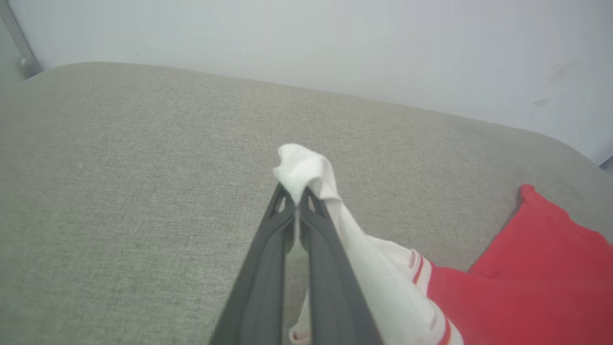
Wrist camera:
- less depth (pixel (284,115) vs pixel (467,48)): Pixel (284,115).
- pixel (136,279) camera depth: 0.155m.
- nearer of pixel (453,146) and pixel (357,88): Pixel (453,146).
